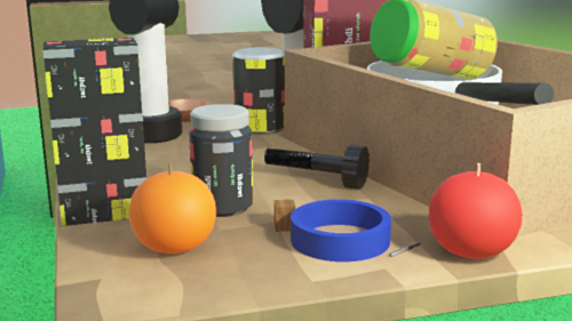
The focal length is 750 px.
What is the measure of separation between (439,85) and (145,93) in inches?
15.01

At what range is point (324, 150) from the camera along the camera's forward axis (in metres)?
0.94

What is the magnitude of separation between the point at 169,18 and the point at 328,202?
40.3 centimetres

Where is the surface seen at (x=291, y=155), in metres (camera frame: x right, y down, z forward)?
(0.006, -0.005, 0.848)

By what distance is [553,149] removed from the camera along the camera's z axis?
0.69 metres

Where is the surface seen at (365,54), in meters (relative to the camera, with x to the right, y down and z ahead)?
(0.109, -0.146, 1.037)

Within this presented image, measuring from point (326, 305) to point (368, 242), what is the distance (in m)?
0.09

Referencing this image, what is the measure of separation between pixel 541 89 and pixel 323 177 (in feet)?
0.85

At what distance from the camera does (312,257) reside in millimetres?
660

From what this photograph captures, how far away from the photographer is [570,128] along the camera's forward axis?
27.50 inches

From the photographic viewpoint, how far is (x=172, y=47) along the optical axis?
5.816ft

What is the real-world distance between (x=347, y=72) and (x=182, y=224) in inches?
12.67

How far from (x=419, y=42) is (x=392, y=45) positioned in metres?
0.03

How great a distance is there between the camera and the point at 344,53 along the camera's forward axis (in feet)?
3.34

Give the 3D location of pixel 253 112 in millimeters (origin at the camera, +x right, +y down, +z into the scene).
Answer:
(-45, -66, 1030)

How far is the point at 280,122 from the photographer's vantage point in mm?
1048

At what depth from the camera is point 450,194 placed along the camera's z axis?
0.64m

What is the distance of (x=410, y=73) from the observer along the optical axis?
1.06m
